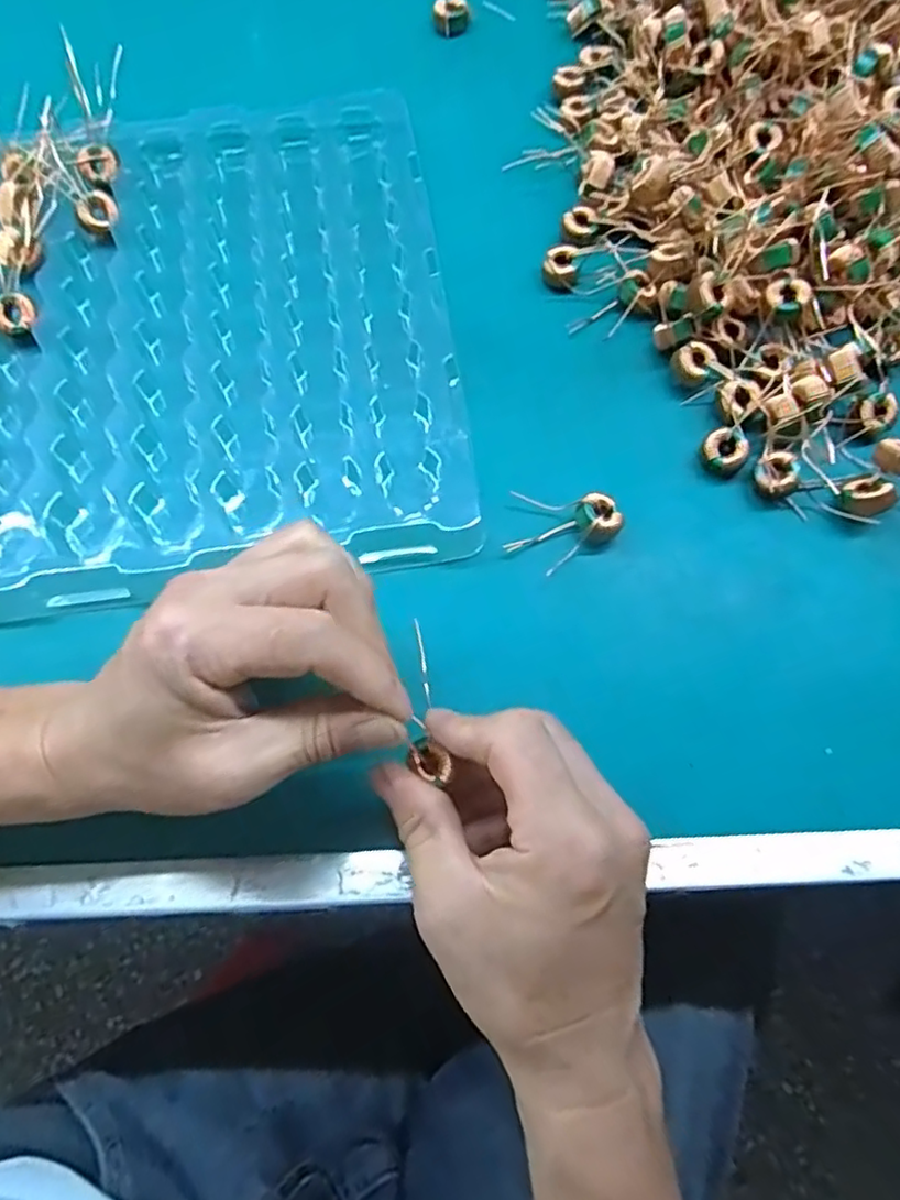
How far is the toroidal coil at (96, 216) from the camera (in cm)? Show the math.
Edges: (96, 189), (96, 237)
Real size ≈ 2.6 cm
Size in pixels = 237 − 189 = 48 px
Focal length ≈ 710 px
Distance from the camera = focal length × real size ÷ size in pixels = 710 × 2.6 ÷ 48 = 38.5 cm
